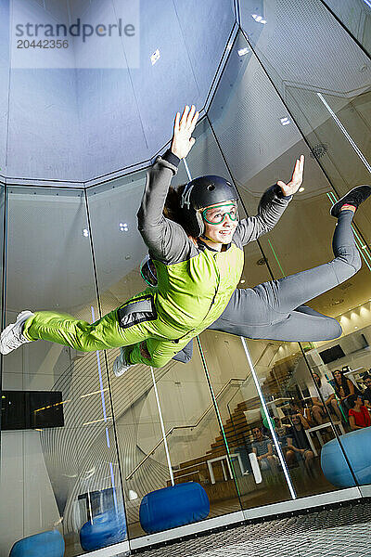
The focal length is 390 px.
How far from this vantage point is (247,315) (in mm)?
1965

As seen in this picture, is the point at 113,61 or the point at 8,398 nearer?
the point at 8,398

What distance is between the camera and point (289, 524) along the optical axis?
9.32 feet

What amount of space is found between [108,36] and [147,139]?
1573mm

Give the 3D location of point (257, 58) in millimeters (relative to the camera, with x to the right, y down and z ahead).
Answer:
(738, -2261, 3977)

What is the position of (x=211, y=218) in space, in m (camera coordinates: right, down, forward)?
(0.12, -0.26, 1.69)

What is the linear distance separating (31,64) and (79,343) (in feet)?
15.5

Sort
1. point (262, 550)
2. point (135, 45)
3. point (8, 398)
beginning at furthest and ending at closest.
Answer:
point (135, 45)
point (8, 398)
point (262, 550)

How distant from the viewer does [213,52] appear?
4.45 meters

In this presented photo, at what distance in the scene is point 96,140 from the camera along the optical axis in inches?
210

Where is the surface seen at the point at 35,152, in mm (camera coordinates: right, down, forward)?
(-1950, -1636, 5043)

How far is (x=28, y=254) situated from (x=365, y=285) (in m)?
3.71

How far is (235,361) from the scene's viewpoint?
4117mm

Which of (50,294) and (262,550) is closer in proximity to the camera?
(262,550)

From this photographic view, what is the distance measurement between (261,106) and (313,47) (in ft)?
3.17

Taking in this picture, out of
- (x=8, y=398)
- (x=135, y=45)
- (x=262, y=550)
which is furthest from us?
(x=135, y=45)

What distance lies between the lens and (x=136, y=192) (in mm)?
5176

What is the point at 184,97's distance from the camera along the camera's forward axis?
15.7 feet

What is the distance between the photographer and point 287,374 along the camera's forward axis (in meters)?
3.67

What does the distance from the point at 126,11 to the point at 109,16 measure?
0.27 meters

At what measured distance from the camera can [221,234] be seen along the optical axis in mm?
1720

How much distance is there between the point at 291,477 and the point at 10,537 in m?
2.54

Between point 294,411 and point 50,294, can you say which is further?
point 50,294
